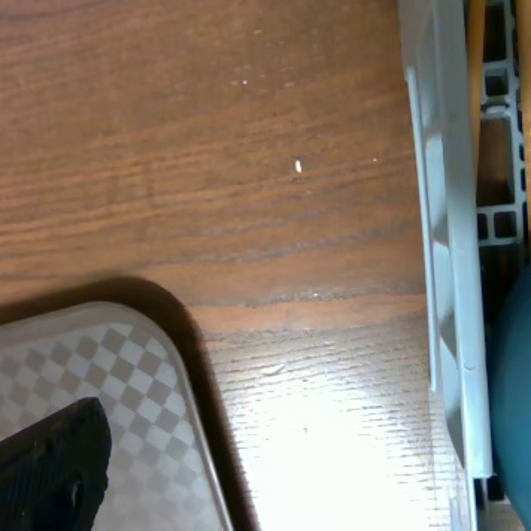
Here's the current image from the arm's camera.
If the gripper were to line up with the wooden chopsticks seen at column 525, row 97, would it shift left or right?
right
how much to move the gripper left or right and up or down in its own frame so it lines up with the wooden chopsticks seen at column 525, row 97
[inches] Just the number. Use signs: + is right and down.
[3.4, -1.9]
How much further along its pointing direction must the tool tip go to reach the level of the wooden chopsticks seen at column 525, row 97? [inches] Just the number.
6.1
